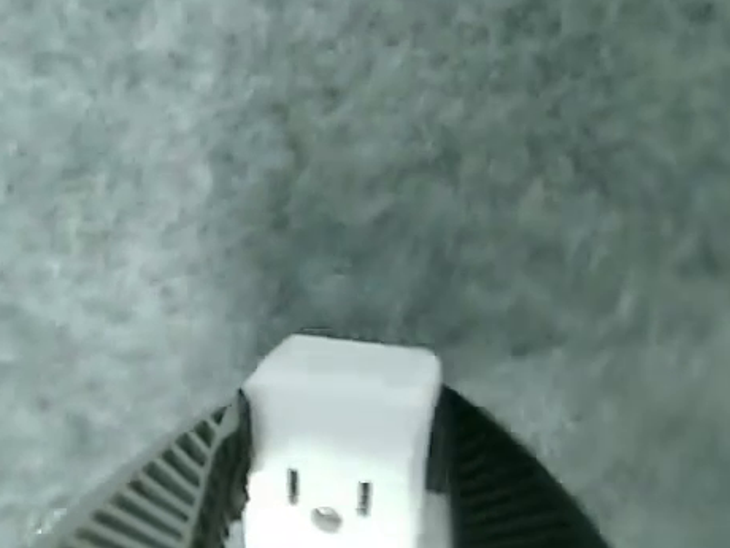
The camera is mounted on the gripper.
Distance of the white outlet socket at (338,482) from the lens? 114 mm
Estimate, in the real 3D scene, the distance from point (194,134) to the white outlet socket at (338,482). 61 mm
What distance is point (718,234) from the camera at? 130 mm
